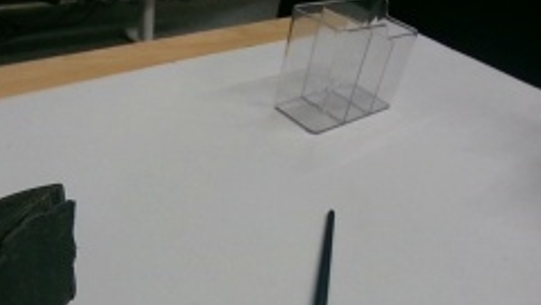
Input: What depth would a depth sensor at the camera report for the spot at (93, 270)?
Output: 287 mm
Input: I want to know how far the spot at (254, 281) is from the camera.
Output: 301 mm
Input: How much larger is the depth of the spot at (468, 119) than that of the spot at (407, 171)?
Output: 110 mm
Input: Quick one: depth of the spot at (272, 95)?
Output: 513 mm
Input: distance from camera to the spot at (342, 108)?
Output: 471 mm
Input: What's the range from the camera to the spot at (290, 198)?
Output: 377 mm
